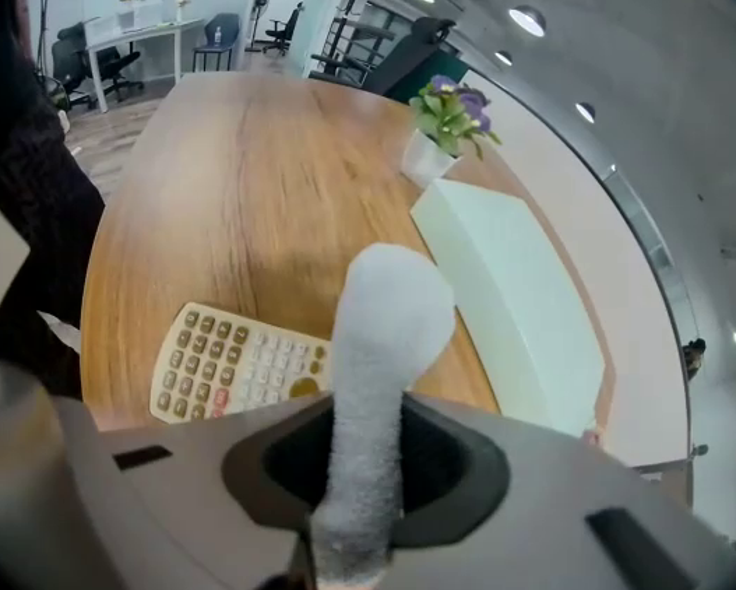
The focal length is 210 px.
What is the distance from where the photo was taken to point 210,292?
14.3 centimetres

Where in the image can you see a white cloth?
(379, 387)

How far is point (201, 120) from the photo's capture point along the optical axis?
203mm

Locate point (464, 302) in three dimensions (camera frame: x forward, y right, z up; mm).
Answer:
(226, 109, -9)

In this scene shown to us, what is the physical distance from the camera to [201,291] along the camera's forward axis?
0.14 meters

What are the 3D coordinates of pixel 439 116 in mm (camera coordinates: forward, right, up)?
(219, 95, 237)

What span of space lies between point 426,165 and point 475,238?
15.4 centimetres

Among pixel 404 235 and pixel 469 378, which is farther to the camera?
pixel 404 235

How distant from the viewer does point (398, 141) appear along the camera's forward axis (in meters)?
0.36

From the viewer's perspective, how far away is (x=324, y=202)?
0.22 m

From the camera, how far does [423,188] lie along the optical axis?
1.015 ft

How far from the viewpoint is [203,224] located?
160 mm

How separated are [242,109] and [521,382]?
537mm

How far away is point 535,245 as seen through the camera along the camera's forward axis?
0.28 meters

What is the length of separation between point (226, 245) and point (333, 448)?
0.17 metres

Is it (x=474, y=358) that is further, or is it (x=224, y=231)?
(x=474, y=358)

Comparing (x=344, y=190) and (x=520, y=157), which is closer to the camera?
(x=344, y=190)

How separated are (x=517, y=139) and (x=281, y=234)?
1013mm

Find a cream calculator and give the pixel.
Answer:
[239, 361]
